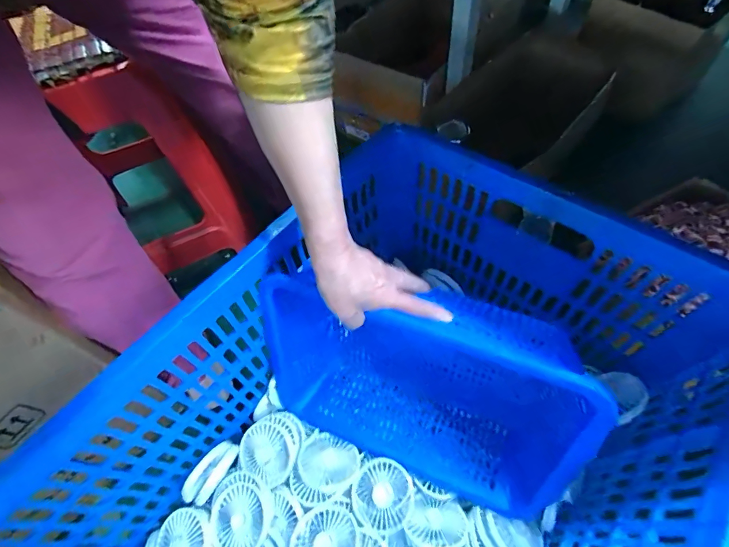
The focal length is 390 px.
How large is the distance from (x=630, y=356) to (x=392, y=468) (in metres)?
0.369

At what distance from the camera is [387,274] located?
40.2cm

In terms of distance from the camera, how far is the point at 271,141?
32.6cm

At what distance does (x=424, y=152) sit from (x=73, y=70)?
0.490 meters

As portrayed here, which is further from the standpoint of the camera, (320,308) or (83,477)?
(320,308)

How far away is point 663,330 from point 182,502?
0.676m

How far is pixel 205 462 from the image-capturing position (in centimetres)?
52.8

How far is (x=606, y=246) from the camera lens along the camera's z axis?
1.420ft

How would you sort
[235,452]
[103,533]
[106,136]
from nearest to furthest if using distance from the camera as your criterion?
[103,533] < [235,452] < [106,136]

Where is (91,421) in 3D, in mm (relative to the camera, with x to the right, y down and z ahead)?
(-252, 136, 355)

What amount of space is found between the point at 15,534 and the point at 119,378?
0.157 meters

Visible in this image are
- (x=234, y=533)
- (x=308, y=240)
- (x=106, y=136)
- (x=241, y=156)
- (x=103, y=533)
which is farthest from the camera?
(x=106, y=136)

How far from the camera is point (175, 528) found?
0.502 m

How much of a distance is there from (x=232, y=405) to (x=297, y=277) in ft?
0.692

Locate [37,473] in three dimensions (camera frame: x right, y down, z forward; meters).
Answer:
(-0.282, 0.172, 0.332)

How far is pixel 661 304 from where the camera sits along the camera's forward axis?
45.1 cm

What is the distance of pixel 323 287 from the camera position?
1.186 ft

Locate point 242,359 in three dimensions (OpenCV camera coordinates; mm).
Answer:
(-157, 111, 499)

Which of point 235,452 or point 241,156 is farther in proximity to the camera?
point 241,156

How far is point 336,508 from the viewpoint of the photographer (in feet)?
1.701

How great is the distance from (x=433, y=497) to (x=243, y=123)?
61.3 centimetres

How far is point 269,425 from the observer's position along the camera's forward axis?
0.576m
